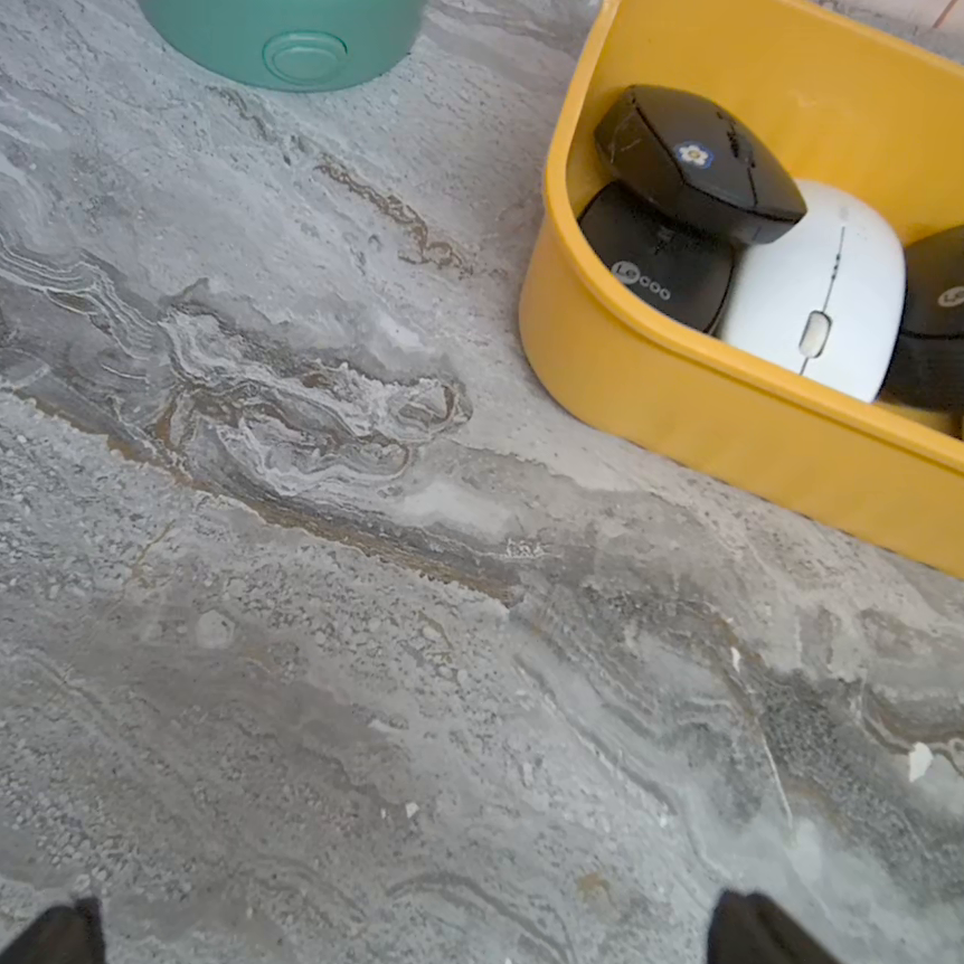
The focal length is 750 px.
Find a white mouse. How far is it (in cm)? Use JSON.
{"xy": [816, 284], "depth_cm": 25.5}
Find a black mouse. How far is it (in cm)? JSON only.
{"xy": [660, 256], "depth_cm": 24.4}
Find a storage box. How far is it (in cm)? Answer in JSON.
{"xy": [884, 122], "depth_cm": 28.3}
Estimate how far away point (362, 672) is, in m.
0.209
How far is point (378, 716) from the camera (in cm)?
20.5
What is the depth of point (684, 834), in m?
0.206
